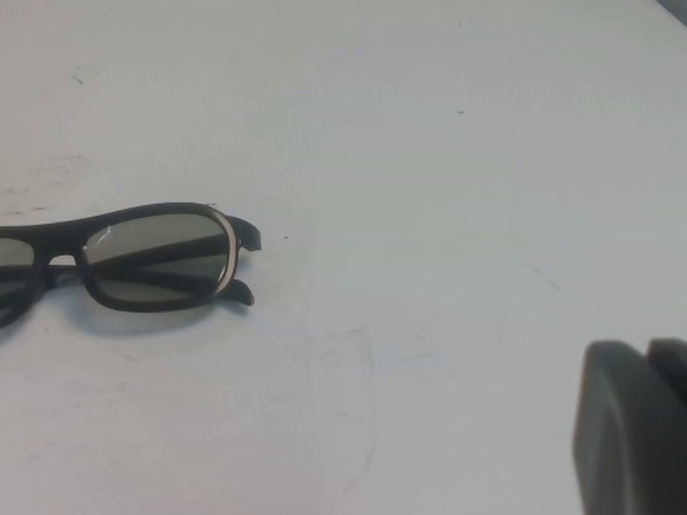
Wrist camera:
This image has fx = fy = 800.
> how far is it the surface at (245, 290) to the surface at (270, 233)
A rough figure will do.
About 42 mm, straight-line.
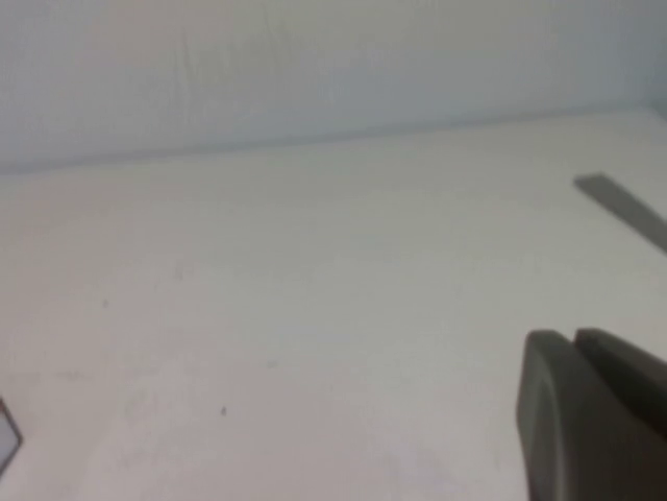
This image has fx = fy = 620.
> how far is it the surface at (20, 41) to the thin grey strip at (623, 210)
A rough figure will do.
About 577 mm, straight-line.
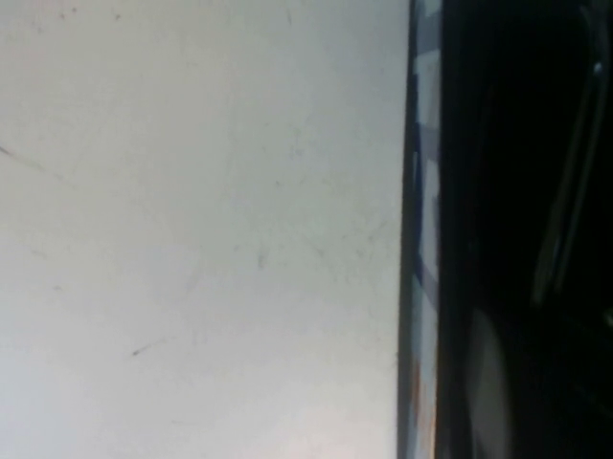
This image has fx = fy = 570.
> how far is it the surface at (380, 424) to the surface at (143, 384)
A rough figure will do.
About 70 mm, straight-line.
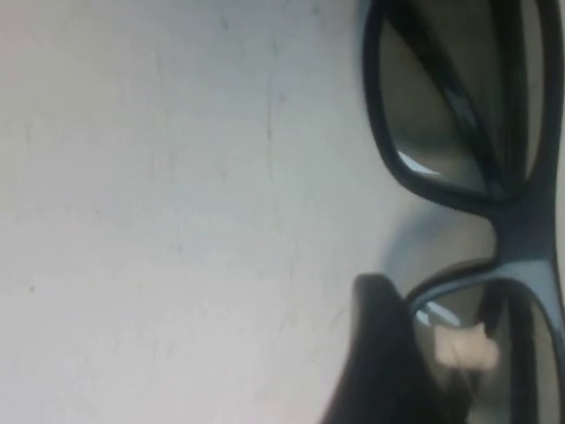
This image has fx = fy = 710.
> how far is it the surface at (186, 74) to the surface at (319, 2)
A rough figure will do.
About 37 mm, straight-line.
